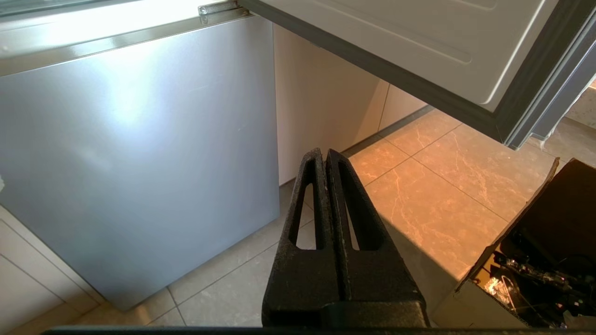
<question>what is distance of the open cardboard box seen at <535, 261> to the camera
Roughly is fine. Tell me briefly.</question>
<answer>1035 millimetres, roughly.</answer>
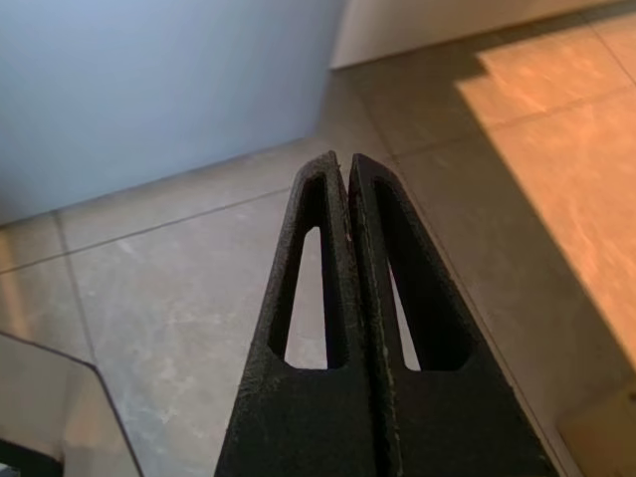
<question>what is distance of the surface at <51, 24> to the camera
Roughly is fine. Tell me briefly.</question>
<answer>691 millimetres, roughly.</answer>
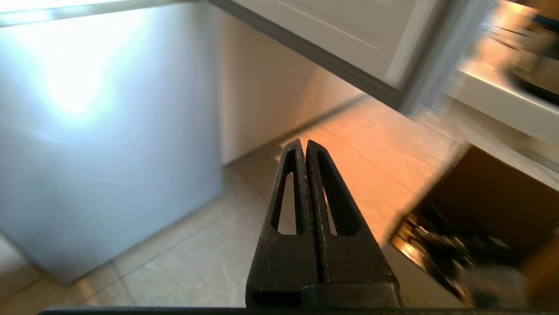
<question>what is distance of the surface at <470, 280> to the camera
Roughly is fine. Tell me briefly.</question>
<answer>799 millimetres, roughly.</answer>
